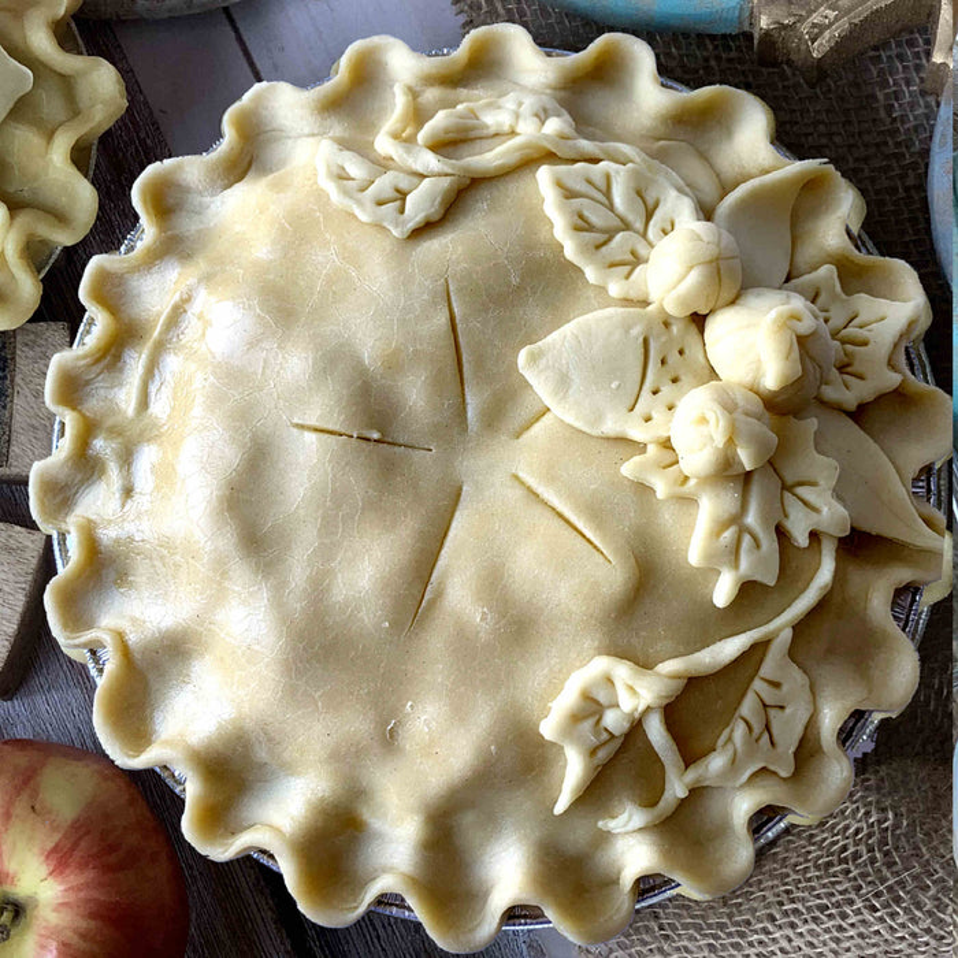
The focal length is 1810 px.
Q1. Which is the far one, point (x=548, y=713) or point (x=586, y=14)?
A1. Point (x=586, y=14).

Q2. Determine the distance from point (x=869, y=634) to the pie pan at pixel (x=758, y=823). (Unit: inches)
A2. ~2.4 inches.

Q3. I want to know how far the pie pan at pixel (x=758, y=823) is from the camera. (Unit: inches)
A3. ~19.0 inches.

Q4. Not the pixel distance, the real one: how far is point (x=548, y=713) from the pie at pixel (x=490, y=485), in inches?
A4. ~2.3 inches.

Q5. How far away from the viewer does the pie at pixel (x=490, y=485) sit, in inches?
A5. ~18.0 inches.

